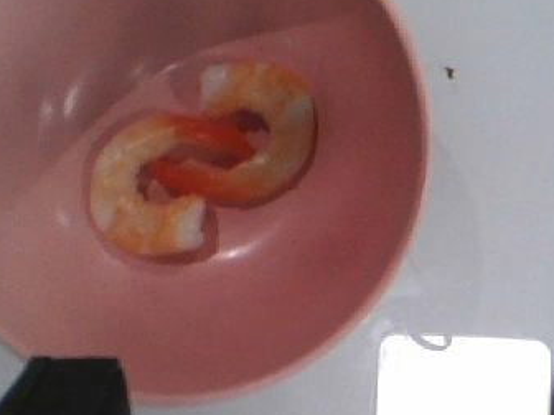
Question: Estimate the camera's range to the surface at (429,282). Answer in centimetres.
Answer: 27.7 centimeters

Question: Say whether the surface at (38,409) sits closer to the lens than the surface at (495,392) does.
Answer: yes

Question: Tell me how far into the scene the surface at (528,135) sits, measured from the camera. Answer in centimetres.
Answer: 27.3 centimeters

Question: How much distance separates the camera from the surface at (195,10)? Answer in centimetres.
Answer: 25.8 centimeters

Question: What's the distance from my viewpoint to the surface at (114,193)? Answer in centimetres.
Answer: 26.5 centimeters

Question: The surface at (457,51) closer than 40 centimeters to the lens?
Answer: yes

